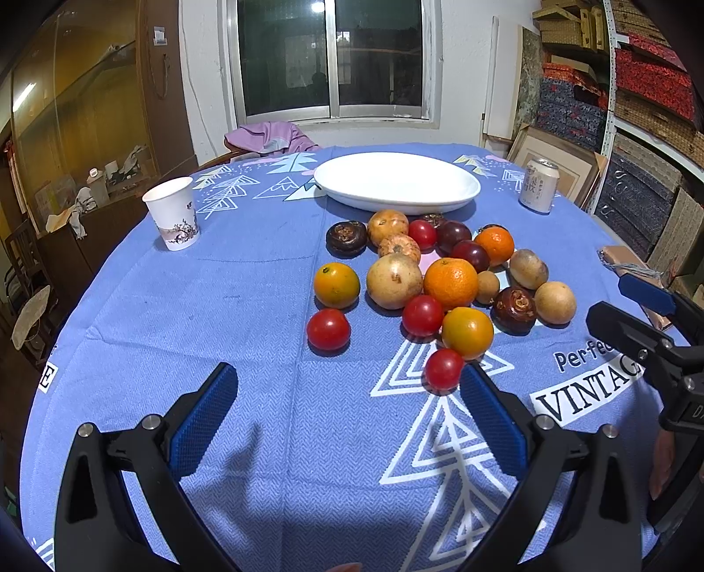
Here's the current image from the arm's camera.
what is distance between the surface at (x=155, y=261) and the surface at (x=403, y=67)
Approx. 160.3 centimetres
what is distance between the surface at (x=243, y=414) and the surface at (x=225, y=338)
Approx. 7.1 centimetres
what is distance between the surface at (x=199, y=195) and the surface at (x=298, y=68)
Approx. 122.9 centimetres
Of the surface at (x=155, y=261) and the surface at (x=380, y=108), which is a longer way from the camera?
The surface at (x=380, y=108)
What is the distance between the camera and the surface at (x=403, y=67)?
Approx. 114.0 centimetres
